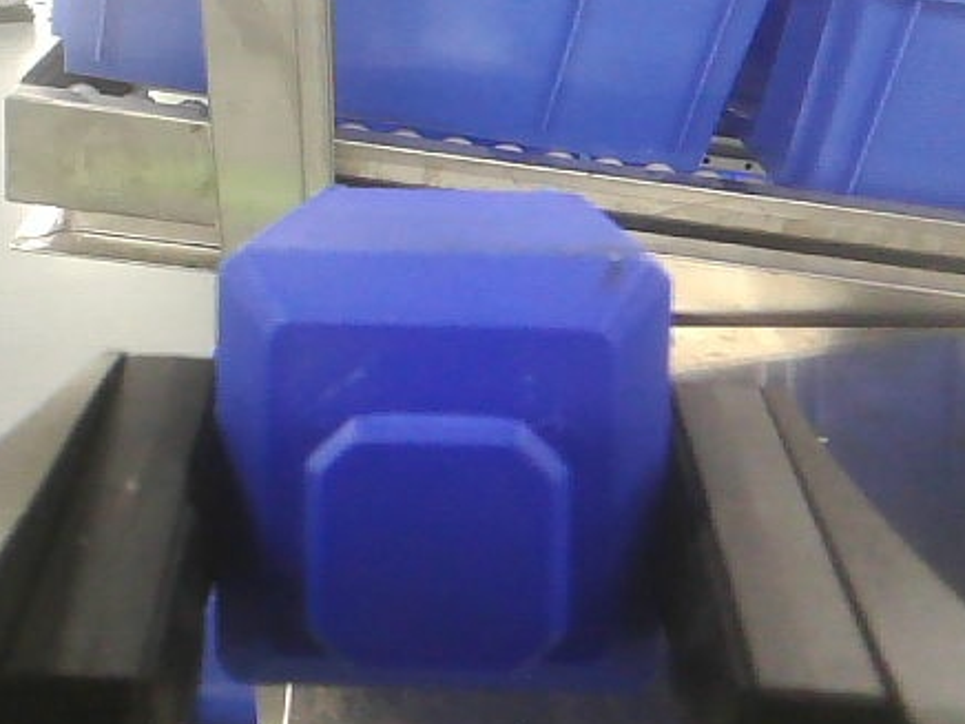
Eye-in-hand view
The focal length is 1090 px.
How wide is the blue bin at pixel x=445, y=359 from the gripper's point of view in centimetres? roughly 4.0 centimeters
